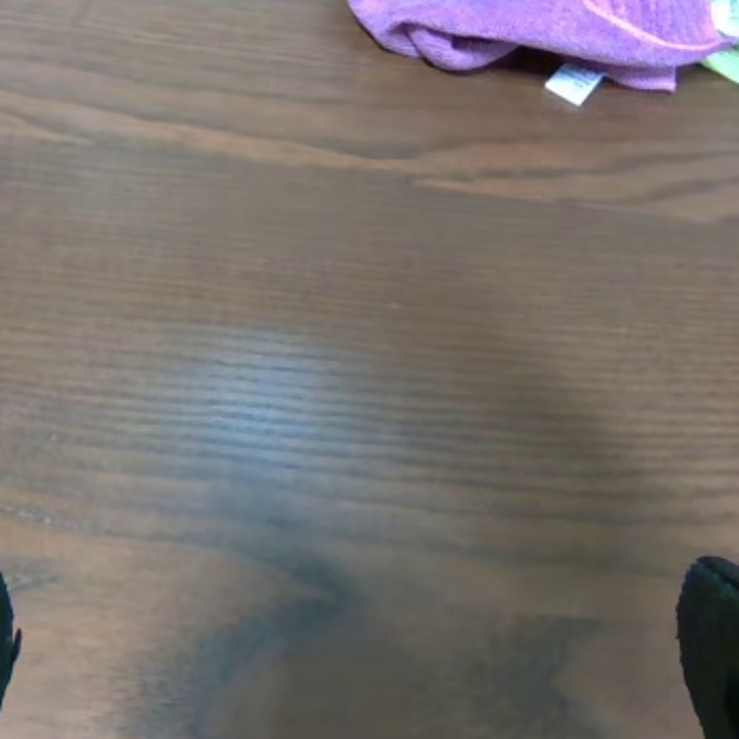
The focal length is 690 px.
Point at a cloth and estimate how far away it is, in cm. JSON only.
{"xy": [638, 28], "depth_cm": 32.8}
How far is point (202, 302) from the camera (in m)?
0.25
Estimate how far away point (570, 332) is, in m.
0.26
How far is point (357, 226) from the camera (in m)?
0.28
